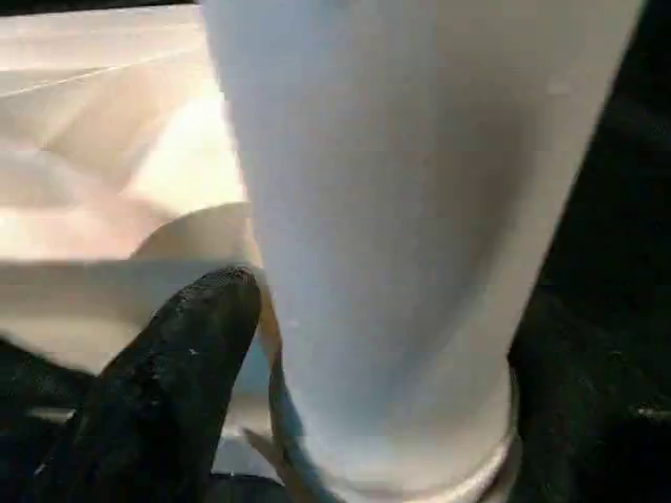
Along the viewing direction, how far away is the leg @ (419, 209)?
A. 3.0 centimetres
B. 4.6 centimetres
B.
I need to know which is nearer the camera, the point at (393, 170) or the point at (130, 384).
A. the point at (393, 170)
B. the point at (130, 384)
A.
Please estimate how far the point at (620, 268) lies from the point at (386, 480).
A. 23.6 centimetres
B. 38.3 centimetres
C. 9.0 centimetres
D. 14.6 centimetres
D.
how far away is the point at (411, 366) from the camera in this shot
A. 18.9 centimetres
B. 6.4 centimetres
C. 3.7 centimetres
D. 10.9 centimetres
B.
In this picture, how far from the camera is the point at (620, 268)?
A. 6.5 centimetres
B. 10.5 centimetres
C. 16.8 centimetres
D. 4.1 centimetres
C.
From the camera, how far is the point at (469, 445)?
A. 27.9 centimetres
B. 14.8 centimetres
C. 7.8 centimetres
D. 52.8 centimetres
C.
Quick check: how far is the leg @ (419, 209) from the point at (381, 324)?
1.9 centimetres
